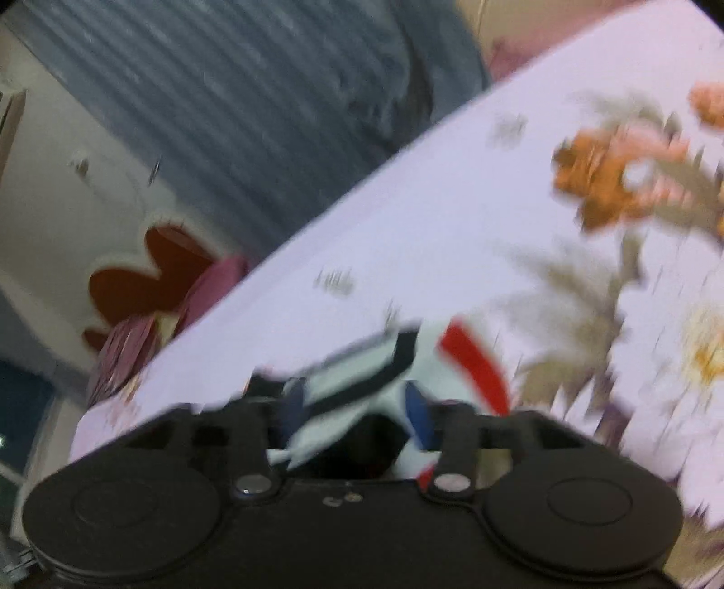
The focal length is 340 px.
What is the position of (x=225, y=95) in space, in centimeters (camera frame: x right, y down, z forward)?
(-54.8, -87.8, 111.9)

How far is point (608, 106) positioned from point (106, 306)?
2467mm

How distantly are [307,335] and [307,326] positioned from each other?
1.0 centimetres

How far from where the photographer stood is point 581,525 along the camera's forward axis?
3.9 centimetres

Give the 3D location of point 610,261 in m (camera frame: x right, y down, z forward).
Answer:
(0.149, -0.027, 0.156)

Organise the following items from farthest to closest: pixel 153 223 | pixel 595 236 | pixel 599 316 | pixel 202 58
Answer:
pixel 153 223 > pixel 202 58 > pixel 595 236 > pixel 599 316

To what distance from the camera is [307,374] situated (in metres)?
0.27

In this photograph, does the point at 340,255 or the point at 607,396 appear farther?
the point at 340,255

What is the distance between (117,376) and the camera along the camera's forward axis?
1260 millimetres

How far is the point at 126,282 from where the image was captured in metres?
1.69

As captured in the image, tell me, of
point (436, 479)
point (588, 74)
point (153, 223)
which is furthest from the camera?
point (153, 223)

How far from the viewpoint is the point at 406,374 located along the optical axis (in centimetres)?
20.3

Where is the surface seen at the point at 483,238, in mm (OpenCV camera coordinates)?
(94, -51, 237)

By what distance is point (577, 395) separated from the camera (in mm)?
136

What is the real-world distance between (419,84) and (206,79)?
0.87 m

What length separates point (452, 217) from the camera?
0.27 meters

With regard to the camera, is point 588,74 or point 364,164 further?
point 364,164

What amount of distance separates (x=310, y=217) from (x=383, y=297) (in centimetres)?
134.4

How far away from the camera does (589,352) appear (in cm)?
14.2

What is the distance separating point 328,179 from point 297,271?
1142 millimetres

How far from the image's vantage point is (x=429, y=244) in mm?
273

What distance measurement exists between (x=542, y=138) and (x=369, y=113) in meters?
1.17

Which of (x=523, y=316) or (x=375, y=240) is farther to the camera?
(x=375, y=240)
